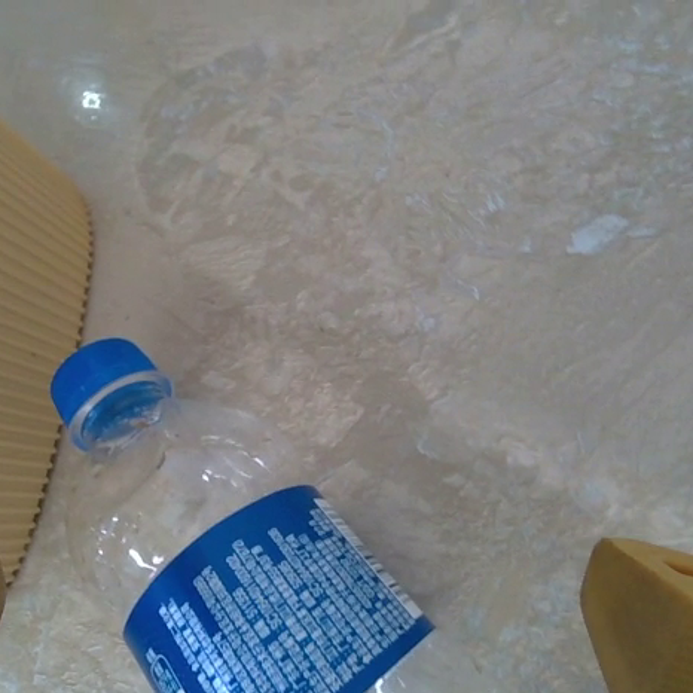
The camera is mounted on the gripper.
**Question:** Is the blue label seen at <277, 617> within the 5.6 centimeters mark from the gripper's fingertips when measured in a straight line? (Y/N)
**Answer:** Y.

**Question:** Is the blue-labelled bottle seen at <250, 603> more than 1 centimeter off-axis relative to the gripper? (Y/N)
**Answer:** Y.

